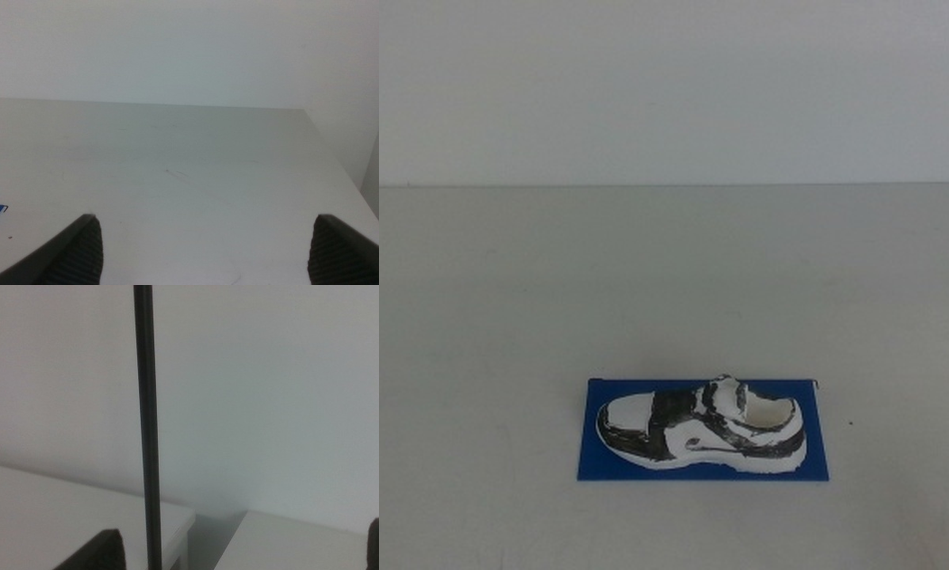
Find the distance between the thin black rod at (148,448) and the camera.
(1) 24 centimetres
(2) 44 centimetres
(2)
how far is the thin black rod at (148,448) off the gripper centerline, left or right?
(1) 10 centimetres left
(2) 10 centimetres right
(1)
